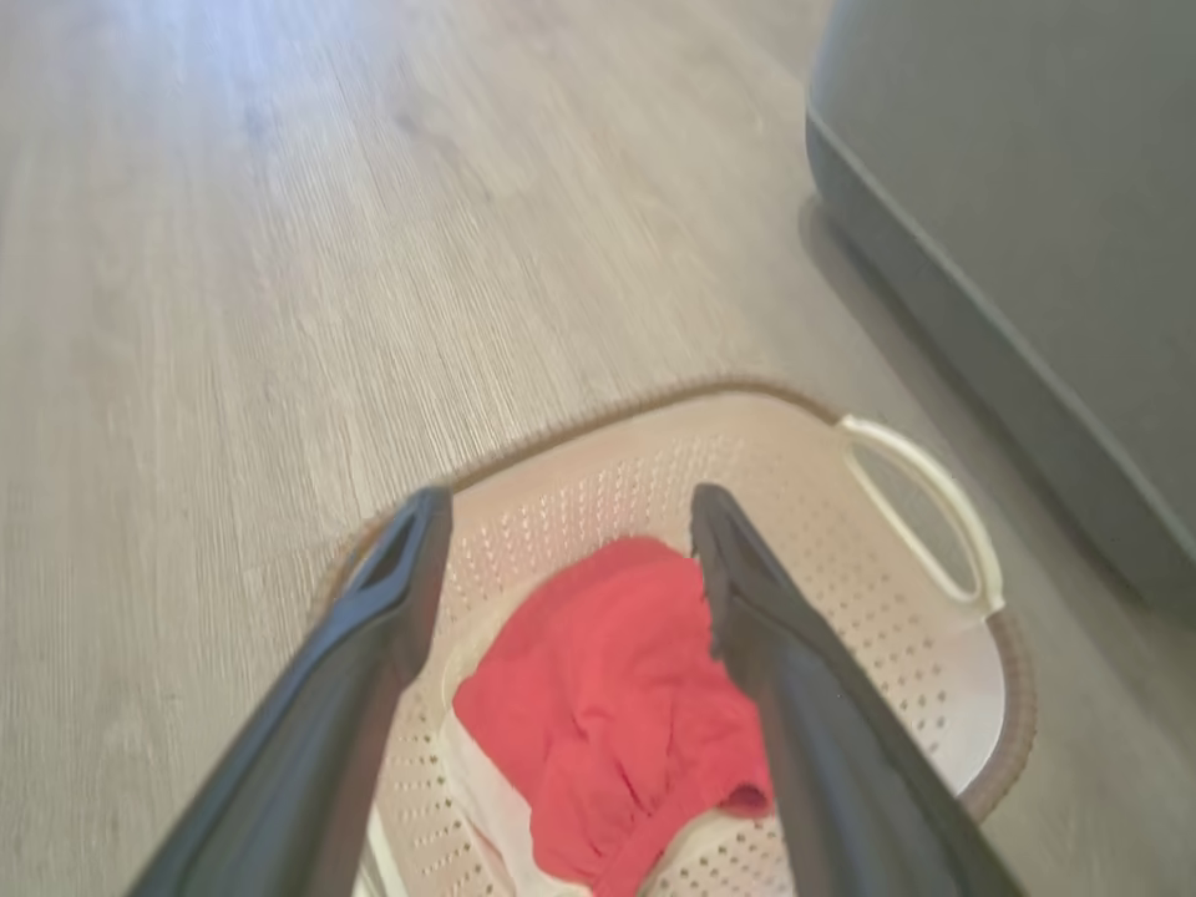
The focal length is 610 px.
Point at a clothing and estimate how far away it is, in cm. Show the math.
Pixel: (607, 714)
Edge pixels: (530, 597), (668, 843)
Size in the image = √((668 - 530)² + (843 - 597)²) = 282 px
Physical size ≈ 15.6 cm
Depth = focal length × physical size / size in the image = 610 × 15.6 / 282 = 33.7 cm
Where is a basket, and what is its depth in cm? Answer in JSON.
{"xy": [596, 484], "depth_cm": 35.8}
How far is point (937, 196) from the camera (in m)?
0.422
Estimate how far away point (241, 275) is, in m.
0.556
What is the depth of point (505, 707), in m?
0.364
